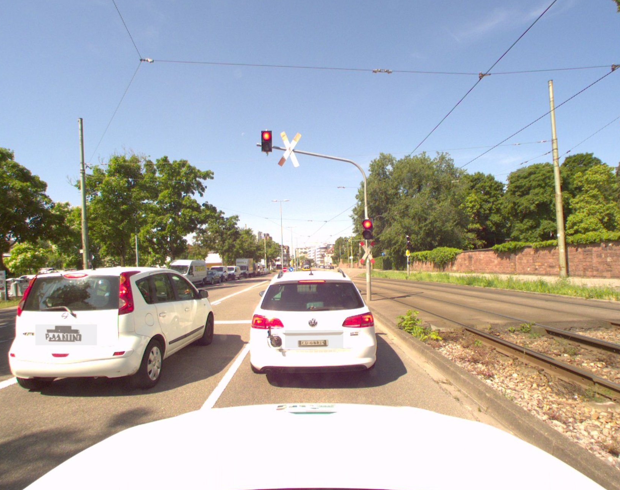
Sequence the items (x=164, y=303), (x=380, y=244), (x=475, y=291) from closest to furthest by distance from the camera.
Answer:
(x=164, y=303)
(x=475, y=291)
(x=380, y=244)

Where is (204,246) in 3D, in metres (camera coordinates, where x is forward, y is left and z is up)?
(46.33, 13.35, -0.29)

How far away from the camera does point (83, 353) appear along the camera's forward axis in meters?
3.97

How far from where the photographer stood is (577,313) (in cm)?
877

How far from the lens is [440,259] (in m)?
39.0

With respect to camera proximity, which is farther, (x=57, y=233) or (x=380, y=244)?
(x=380, y=244)

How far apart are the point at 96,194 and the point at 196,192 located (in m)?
11.8

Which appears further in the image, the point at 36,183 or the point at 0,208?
the point at 36,183

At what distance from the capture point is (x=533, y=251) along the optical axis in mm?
24003

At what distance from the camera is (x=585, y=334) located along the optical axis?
741cm

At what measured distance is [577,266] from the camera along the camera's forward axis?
20273mm

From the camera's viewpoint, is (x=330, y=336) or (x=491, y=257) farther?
(x=491, y=257)

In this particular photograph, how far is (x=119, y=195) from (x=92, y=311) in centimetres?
2368

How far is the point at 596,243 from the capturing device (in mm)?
18875

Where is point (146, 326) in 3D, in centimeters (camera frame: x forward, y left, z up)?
(449, 204, -101)

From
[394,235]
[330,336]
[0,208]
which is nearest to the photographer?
[330,336]

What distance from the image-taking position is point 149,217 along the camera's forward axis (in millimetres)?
31567

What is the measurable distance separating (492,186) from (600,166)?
58.4ft

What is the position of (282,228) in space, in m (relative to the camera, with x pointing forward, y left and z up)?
(49.31, 3.75, 2.11)

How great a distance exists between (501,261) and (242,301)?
2092 centimetres

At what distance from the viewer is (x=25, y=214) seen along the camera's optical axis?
23951mm

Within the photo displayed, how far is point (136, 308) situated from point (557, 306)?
1072 centimetres

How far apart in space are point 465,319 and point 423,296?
19.4ft
